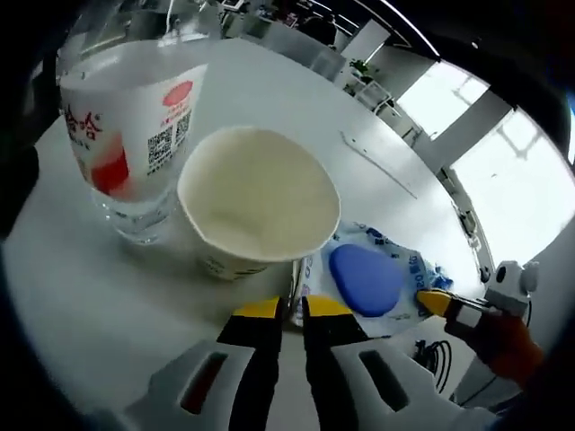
Along the camera's viewing axis, the surface at (308,209) is 100 millimeters out.
By my estimate, the surface at (219,224) is 133 millimeters from the camera.
Between the surface at (424,275) and the surface at (233,243), the one that lies farther from the camera is the surface at (424,275).
The camera sees the surface at (314,92) at a depth of 458 millimeters.
Measured from the camera, the surface at (391,123) is 2795 millimeters away.
